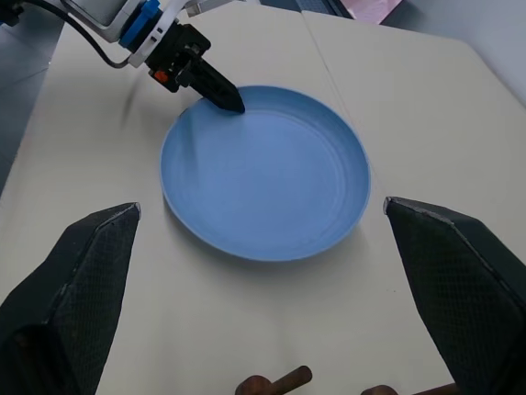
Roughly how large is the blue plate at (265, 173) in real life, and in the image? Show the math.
Actual size: about 19.9 cm
Edges: (161, 173), (368, 173)
Apparent size = 368 - 161 = 207 px
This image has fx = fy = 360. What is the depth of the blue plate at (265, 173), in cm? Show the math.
Depth = focal length * actual size / apparent size = 360 * 19.9 / 207 = 34.6 cm
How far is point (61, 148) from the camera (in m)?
0.349
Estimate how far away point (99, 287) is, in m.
0.074
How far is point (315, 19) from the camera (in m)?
0.651
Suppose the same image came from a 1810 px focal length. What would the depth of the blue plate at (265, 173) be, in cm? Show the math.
Depth = focal length * actual size / apparent size = 1810 * 19.9 / 207 = 174.0 cm
